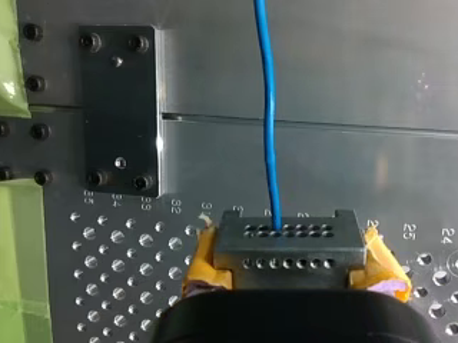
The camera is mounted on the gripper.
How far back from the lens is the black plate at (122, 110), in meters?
Around 0.256m
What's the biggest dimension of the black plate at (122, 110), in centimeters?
Around 9.8cm
